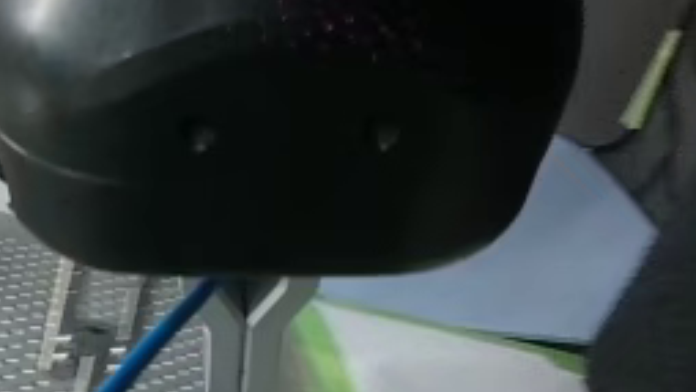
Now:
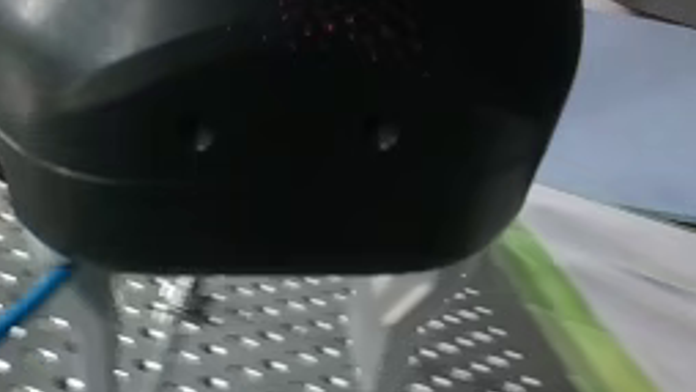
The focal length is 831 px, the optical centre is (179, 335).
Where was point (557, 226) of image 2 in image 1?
[392, 387]
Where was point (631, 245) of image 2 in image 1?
[461, 391]
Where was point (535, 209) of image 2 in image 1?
[375, 369]
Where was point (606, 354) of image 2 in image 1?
out of view
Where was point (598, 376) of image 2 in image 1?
out of view
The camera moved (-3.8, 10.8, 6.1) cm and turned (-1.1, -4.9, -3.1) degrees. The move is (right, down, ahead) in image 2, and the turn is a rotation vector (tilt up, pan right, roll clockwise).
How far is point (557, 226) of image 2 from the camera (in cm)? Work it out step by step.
Same point in image 1: (392, 387)
Lens distortion: small
With the camera's turn undone = (392, 387) rotated by (1.1, 4.9, 3.1) degrees = (466, 386)
Shift in y = 386 − 226 = 160 px
Pixels from centre = 386 − 335 = 51 px
Depth = (focal length × move down − pixels from centre × move ahead) / shift = (831 × 10.8 − 51 × 6.1) / 160 = (8974.8 − 311.1) / 160 = 8663.7 / 160 = 54.1 cm
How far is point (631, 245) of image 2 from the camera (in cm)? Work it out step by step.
Same point in image 1: (461, 391)
Lens distortion: small
With the camera's turn undone = (461, 391) rotated by (1.1, 4.9, 3.1) degrees = (539, 394)
Shift in y = 394 − 245 = 149 px
Pixels from centre = 394 − 335 = 59 px
Depth = (focal length × move down − pixels from centre × move ahead) / shift = (831 × 10.8 − 59 × 6.1) / 149 = (8974.8 − 359.9) / 149 = 8614.9 / 149 = 57.8 cm
